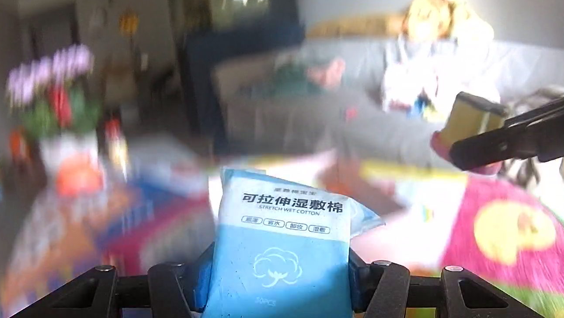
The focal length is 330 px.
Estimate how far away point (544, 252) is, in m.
0.279
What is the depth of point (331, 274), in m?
0.112
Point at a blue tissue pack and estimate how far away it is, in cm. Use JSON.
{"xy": [279, 280], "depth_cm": 10.9}
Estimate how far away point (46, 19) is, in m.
4.029
